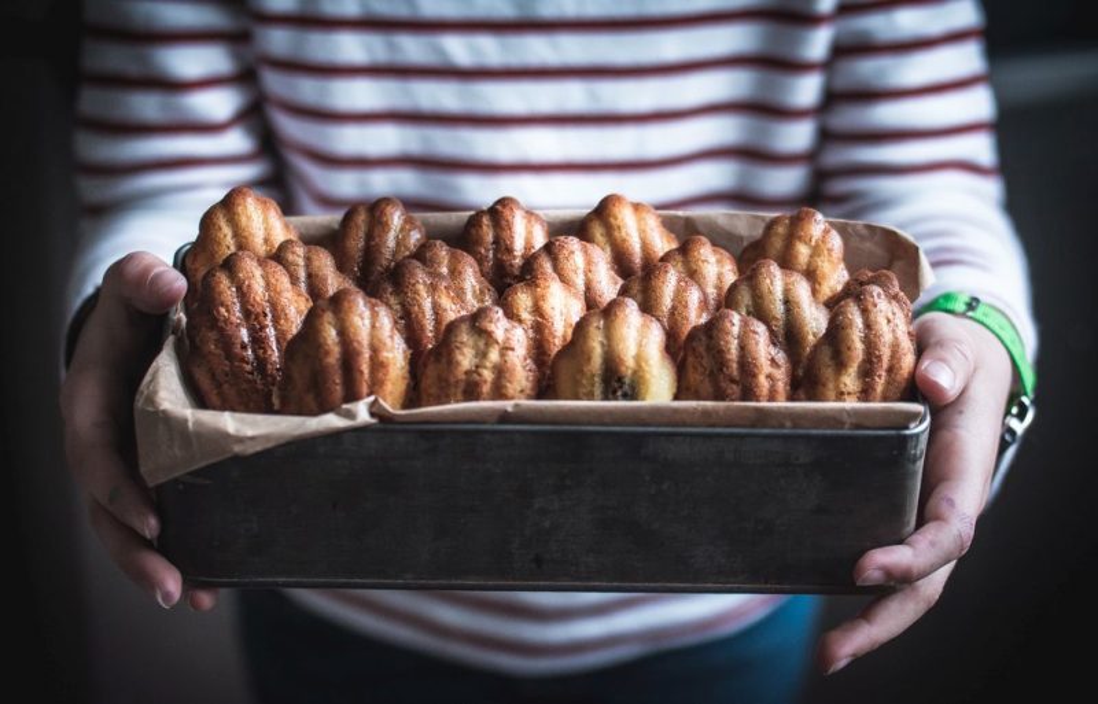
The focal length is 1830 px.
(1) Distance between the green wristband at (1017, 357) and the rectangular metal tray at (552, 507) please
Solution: 25.9 centimeters
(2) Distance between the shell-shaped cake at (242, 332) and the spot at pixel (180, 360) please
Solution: 3.1 centimeters
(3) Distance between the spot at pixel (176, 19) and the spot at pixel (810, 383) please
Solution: 47.4 centimeters
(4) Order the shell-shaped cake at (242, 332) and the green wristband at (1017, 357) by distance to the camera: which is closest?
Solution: The shell-shaped cake
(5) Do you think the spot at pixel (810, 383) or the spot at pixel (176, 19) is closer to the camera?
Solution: The spot at pixel (810, 383)
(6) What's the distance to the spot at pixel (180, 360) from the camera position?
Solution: 70.3 centimeters
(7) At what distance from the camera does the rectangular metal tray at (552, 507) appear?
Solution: 66.9 centimeters
